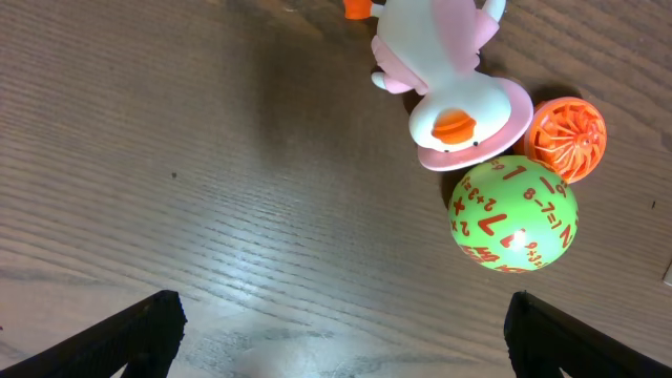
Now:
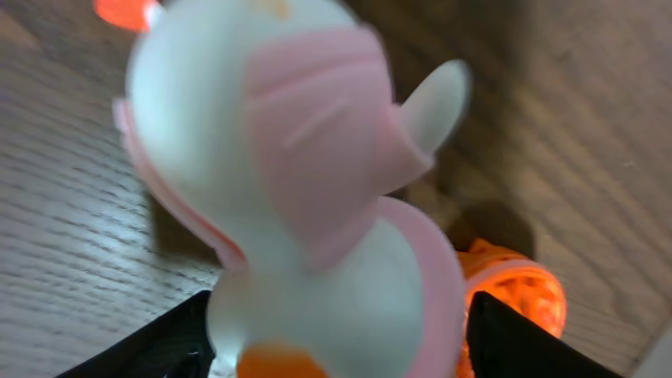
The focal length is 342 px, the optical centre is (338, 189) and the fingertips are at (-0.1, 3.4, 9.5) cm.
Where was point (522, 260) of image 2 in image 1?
[568, 97]
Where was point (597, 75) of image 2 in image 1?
out of view
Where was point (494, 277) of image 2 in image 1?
[551, 106]
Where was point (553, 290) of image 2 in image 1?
[592, 112]
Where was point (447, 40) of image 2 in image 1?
out of view
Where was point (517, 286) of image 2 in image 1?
[567, 111]
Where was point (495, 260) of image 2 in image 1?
[551, 100]
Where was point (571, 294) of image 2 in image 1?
[623, 137]
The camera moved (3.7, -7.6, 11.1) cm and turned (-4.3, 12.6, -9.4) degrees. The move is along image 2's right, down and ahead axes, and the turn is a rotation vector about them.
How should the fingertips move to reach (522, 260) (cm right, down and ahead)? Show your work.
Same point in image 1: (568, 97)
Lens distortion: small
Without the rotation = (568, 97) rotated by (4.3, -12.6, 9.4) degrees = (487, 111)
Disparity in y = 111 - 260 = -149 px
Pixels from centre = 111 - 189 = -78 px
Depth = (focal length × move down - pixels from centre × move ahead) / disparity = (342 × (-7.6) - (-78) × 11.1) / (-149) = (-2599.2 - (-865.8)) / (-149) = -1733.4 / (-149) = 11.6 cm
Right of the camera = (x - centre x) × depth / focal length = (522 - 338) × 11.6 / 342 = 6.2 cm
Down from the camera = (y - centre y) × depth / focal length = (260 - 189) × 11.6 / 342 = 2.4 cm
Offset = (right, down, depth) - fingertips = (6.2, 2.4, 11.6) - (-0.1, 3.4, 9.5) = (6.3, -1.0, 2.1) cm
Between the fingers? no
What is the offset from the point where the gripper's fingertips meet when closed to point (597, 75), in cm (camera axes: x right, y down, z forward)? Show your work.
Same point in image 1: out of view, so can't triangulate
Depth by eye ≈ 12.8 cm
Right of the camera ≈ 9.9 cm
Down from the camera ≈ -4.3 cm
Offset = (right, down, depth) - fingertips = (9.9, -4.3, 12.8) - (-0.1, 3.4, 9.5) = (10.0, -7.7, 3.3) cm
Between the fingers? no
